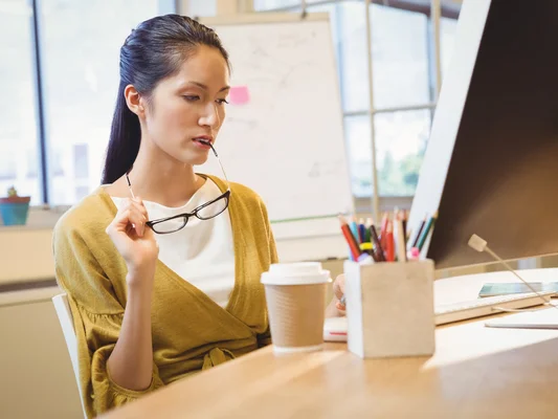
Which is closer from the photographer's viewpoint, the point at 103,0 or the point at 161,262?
the point at 161,262

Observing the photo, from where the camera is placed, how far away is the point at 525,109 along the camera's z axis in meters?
0.89

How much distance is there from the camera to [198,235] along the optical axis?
1451mm

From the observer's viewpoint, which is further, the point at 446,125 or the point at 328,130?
the point at 328,130

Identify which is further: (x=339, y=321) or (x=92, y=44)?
(x=92, y=44)

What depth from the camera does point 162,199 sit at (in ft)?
4.78

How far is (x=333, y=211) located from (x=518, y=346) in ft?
5.84

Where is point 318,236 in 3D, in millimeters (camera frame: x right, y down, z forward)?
(145, 97, 2683)

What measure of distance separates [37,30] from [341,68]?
1215 millimetres

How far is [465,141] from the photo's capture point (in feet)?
2.74

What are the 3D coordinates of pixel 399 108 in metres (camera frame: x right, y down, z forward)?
(0.48, -0.40, 2.92)

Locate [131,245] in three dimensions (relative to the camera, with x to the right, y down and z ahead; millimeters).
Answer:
(-220, 54, 1103)

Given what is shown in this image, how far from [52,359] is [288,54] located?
1.32 m

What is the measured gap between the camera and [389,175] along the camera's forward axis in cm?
300

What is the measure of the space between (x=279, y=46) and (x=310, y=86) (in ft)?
0.60

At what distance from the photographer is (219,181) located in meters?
1.55

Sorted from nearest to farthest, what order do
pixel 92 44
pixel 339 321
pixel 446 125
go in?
pixel 446 125
pixel 339 321
pixel 92 44

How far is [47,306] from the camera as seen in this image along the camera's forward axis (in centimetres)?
219

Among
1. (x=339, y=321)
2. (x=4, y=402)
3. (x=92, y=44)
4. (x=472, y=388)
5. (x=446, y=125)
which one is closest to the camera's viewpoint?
(x=472, y=388)

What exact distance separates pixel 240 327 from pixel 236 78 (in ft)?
4.76

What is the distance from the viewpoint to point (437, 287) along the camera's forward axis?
4.63ft

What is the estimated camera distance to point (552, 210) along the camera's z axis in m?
0.95

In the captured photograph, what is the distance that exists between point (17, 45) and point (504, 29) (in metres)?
1.96
